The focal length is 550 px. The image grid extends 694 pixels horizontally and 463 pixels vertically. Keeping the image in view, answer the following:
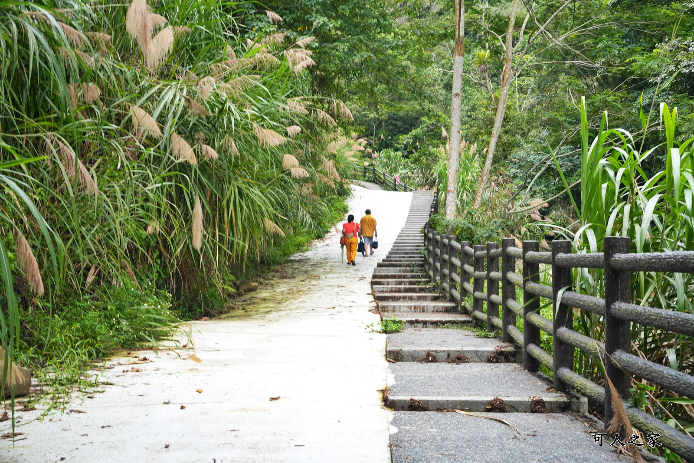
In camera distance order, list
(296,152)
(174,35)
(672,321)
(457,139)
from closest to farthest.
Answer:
(672,321) → (174,35) → (296,152) → (457,139)

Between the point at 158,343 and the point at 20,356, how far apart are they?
1457 millimetres

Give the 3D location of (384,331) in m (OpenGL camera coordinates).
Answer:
(0.44, -1.19, -6.57)

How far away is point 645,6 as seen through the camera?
1410 centimetres

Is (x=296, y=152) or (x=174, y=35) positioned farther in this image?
(x=296, y=152)

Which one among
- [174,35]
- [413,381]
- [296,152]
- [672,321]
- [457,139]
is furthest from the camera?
[457,139]

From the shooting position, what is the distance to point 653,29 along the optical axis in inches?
569

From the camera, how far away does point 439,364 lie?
489cm

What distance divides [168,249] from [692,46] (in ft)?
41.0

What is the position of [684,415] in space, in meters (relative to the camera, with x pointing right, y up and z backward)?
(1.99, -1.08, -3.24)

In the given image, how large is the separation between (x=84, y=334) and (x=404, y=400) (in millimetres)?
3001

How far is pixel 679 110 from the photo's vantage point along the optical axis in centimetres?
1289

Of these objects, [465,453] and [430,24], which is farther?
[430,24]

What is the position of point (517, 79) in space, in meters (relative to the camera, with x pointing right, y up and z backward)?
(7.20, 6.42, -23.31)

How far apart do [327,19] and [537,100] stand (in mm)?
13979

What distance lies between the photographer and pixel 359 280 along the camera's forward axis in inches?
491

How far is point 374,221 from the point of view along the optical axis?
640 inches

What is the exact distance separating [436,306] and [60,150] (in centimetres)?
572

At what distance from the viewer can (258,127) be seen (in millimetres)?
6441

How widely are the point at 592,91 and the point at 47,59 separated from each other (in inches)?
643

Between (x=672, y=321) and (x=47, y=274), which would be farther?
(x=47, y=274)

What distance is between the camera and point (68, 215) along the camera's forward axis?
4.68 m

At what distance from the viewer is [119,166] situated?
548 cm
